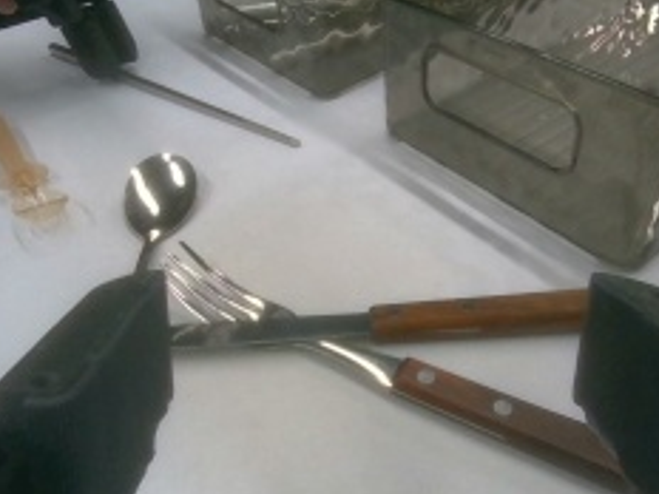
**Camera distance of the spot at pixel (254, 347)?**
~23.5 cm

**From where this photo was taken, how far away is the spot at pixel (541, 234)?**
~26.9 cm

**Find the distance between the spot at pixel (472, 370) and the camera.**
~22.0 cm

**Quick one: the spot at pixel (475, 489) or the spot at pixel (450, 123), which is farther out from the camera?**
The spot at pixel (450, 123)

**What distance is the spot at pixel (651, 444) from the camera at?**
~8.4 cm

